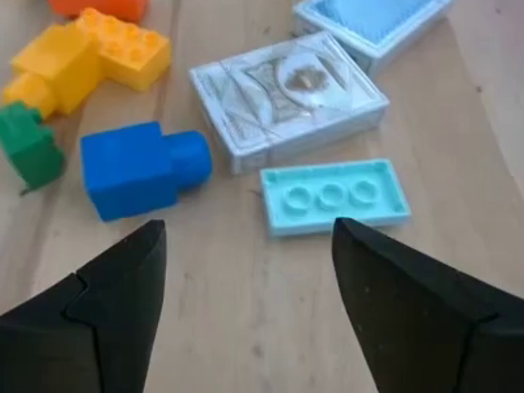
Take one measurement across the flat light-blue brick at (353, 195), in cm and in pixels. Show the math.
Real size ≈ 6.6 cm
Edges: (262, 204), (404, 191)
Apparent size = √((404 − 262)² + (204 − 191)²) = 143 px
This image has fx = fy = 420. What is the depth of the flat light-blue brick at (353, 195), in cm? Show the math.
Distance from the camera = focal length × real size / apparent size = 420 × 6.6 / 143 = 19.4 cm
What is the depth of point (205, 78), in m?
0.236
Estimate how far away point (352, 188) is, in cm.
20.0
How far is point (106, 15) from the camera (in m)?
0.289
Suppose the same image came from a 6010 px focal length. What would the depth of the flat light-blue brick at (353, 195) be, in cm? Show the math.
Distance from the camera = focal length × real size / apparent size = 6010 × 6.6 / 143 = 277.4 cm
